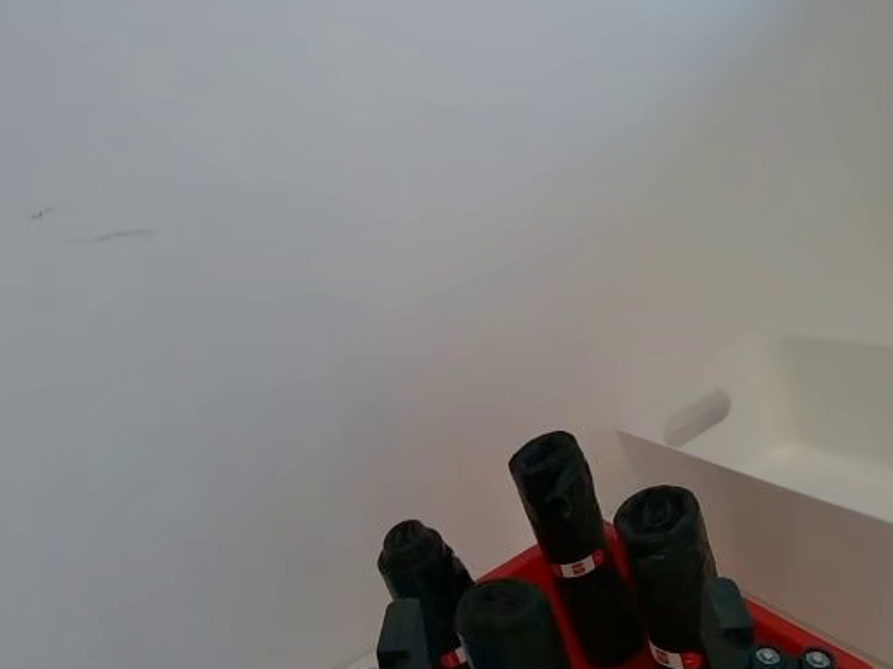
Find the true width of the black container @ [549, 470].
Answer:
37mm or so.
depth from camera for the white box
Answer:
534mm.
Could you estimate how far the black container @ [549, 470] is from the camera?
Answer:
The black container @ [549, 470] sits about 393mm away.
